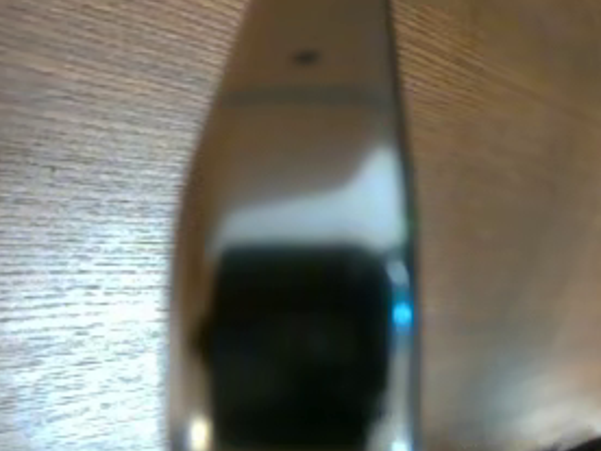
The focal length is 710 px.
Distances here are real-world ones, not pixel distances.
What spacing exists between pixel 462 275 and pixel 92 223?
7.35 inches

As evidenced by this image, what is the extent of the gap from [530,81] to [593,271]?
7.05 inches

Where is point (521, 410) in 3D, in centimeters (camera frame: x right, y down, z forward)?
(14.3, 11.9, 44.5)

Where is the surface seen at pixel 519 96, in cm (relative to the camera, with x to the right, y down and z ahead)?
(9.1, -5.3, 28.8)

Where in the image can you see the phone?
(299, 284)

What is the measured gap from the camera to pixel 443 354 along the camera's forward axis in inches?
13.49

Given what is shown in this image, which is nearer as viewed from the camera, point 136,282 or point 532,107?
point 136,282

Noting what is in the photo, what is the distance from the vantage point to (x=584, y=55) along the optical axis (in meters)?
0.308

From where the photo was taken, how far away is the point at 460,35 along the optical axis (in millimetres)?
249

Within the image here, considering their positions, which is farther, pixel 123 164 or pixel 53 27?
pixel 123 164

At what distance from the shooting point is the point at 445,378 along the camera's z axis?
0.356 meters

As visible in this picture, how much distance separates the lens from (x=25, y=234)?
180 mm

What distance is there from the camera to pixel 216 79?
0.638 ft

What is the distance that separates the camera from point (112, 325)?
0.684 ft

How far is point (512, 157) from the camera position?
12.07 inches

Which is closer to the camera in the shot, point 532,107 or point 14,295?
point 14,295

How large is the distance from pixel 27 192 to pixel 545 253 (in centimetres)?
27.6

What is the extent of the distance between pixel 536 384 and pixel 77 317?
32.9cm
